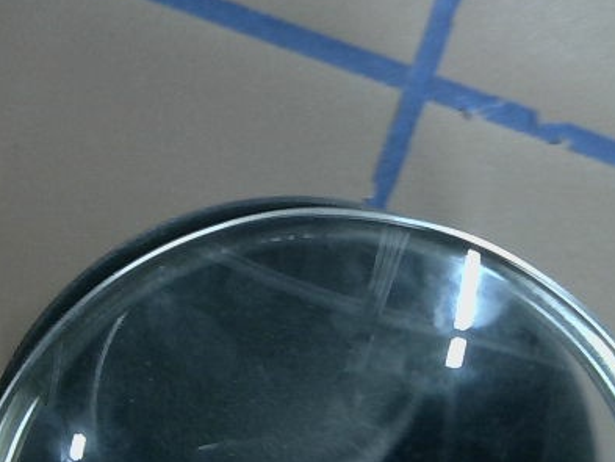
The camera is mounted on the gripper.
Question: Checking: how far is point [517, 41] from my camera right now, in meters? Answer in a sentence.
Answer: Point [517, 41] has a depth from the camera of 0.285 meters.

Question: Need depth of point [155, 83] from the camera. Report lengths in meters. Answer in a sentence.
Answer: The camera sees point [155, 83] at a depth of 0.278 meters.

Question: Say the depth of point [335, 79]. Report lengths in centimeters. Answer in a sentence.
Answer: The distance between the lens and point [335, 79] is 28.2 centimeters.

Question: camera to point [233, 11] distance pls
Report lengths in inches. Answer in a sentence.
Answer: Looking through the camera, point [233, 11] is about 10.9 inches away.

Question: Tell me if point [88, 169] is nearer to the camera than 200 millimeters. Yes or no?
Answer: no

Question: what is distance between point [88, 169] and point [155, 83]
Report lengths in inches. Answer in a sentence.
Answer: The direct distance between point [88, 169] and point [155, 83] works out to 1.7 inches.

